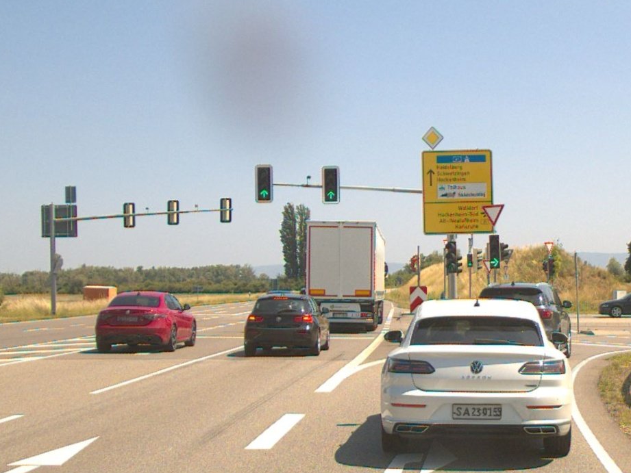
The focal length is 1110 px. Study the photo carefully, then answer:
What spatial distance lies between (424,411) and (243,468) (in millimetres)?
1649

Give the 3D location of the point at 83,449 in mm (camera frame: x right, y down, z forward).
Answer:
(-2251, 1996, 11130)

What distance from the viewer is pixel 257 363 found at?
2359 centimetres

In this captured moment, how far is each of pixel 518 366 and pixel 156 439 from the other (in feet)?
13.9

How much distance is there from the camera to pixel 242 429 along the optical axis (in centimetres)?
1246

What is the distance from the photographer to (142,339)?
26991 mm

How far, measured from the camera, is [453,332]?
973 cm

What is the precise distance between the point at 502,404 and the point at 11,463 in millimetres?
4485

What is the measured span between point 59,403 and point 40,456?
5.29m

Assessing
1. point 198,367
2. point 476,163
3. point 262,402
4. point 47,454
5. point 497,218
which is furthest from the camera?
point 476,163

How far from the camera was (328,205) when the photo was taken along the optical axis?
1653 inches

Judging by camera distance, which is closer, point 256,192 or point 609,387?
point 609,387

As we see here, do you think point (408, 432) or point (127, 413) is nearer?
point (408, 432)

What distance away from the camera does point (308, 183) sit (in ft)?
139

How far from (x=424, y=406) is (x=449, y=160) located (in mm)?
32494

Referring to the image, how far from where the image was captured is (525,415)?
929cm

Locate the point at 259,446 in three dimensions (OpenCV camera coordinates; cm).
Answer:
(-55, 199, 1104)

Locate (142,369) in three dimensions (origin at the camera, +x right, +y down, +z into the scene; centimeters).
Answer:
(-334, 248, 2195)

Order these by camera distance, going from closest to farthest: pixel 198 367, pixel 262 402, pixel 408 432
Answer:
1. pixel 408 432
2. pixel 262 402
3. pixel 198 367

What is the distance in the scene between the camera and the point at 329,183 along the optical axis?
4176cm

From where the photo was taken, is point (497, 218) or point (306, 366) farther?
point (497, 218)

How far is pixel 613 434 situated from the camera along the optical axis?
462 inches

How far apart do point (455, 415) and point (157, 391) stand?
29.7 feet
